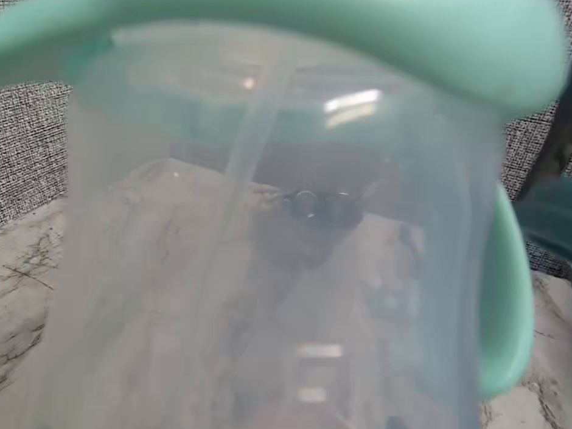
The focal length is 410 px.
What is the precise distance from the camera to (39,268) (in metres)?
0.434

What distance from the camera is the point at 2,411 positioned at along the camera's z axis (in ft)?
0.980

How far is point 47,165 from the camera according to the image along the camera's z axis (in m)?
0.571

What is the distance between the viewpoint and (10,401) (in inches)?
12.05

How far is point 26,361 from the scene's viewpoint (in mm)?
339

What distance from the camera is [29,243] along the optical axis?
0.467m

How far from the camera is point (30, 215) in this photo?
51.4 centimetres
